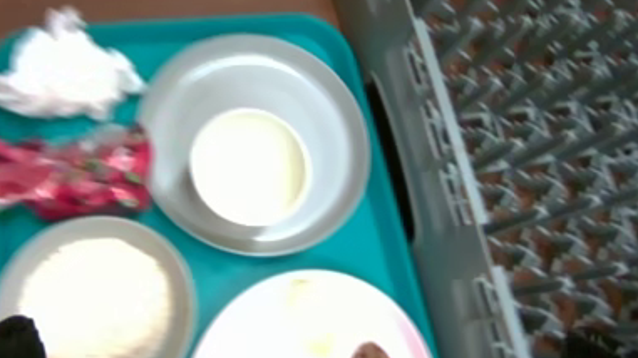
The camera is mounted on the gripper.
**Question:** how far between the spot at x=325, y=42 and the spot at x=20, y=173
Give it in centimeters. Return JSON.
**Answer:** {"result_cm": 27.3}

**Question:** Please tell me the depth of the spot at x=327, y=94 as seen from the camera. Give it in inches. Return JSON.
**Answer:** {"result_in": 18.6}

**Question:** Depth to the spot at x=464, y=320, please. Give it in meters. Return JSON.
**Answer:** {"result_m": 0.399}

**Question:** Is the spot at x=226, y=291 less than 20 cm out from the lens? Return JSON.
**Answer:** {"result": false}

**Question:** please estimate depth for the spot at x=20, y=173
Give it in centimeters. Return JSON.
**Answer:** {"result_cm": 34.8}

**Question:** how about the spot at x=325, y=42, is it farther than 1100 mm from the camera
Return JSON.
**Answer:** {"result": false}

